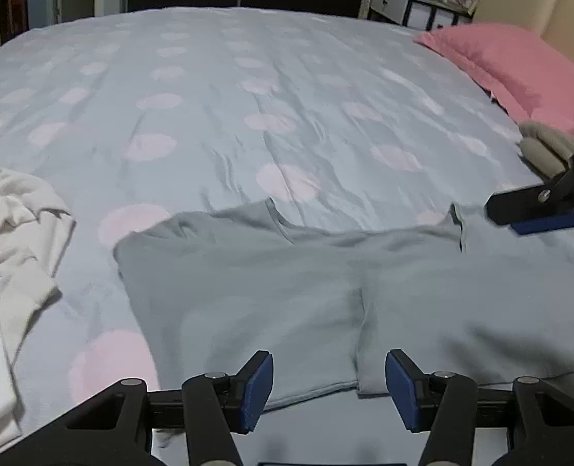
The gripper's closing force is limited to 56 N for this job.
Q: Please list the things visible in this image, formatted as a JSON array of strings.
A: ["grey garment", "dotted surface", "pink fabric item", "white fabric", "beige fabric item", "dark gripper fingers"]
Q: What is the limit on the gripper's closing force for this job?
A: The gripper's closing force is limited to 56 N.
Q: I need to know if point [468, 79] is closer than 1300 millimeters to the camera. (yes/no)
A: Yes.
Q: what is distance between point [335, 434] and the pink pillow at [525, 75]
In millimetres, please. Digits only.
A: 1006
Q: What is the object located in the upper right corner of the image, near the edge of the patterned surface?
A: It is a pink item made of fabric that resembles a pillow or cushion.
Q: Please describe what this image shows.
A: A grey garment lies partly folded on a pale surface patterned with dots, with dark gripper fingers in the foreground and other fabric items around the edges.
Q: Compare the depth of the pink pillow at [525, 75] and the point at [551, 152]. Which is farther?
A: pink pillow
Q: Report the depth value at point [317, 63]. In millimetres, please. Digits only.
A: 797
